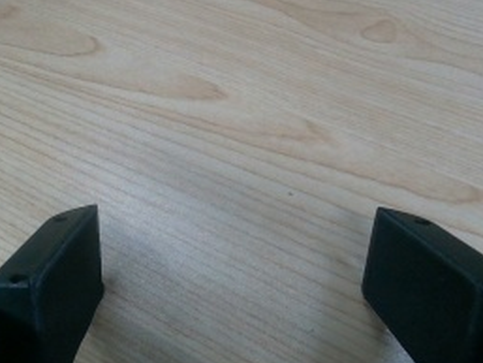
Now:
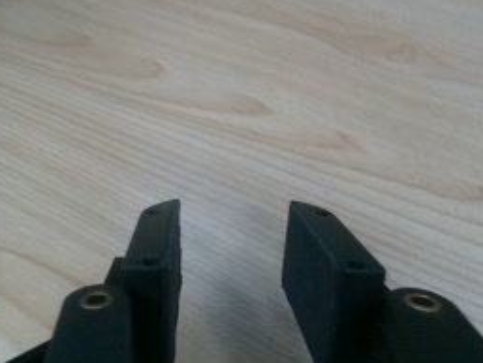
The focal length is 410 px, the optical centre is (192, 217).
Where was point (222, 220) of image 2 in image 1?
[161, 229]
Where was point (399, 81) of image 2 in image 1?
[376, 62]
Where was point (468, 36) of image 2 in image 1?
[454, 13]
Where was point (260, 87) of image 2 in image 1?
[214, 67]
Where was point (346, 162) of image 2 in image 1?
[314, 157]
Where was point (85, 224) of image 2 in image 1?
out of view
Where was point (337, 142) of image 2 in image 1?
[303, 132]
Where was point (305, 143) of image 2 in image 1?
[265, 134]
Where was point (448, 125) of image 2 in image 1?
[432, 113]
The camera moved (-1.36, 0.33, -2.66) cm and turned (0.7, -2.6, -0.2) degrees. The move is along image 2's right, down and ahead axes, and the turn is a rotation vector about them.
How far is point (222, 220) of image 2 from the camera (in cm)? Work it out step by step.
Same point in image 1: (161, 229)
Lens distortion: small
Without the rotation = (161, 229) rotated by (-0.7, 2.6, 0.2) degrees = (180, 234)
Shift in x = 180 - 222 = -42 px
Pixels from centre = 180 - 192 = -12 px
Depth = (focal length · move right - pixels from centre · move ahead) / shift = (410 · (-1.36) - (-12) · (-2.66)) / (-42) = (-557.6 - 31.92) / (-42) = -589.52 / (-42) = 14.0 cm
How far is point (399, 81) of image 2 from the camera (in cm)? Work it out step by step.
Same point in image 1: (376, 62)
Lens distortion: small
Without the rotation = (376, 62) rotated by (-0.7, 2.6, 0.2) degrees = (398, 65)
Shift in y = 65 - 81 = -16 px
Pixels from centre = 65 - 217 = -152 px
Depth = (focal length · move down - pixels from centre · move ahead) / shift = (410 · 0.33 - (-152) · (-2.66)) / (-16) = (135.3 - 404.32) / (-16) = -269.02 / (-16) = 16.8 cm
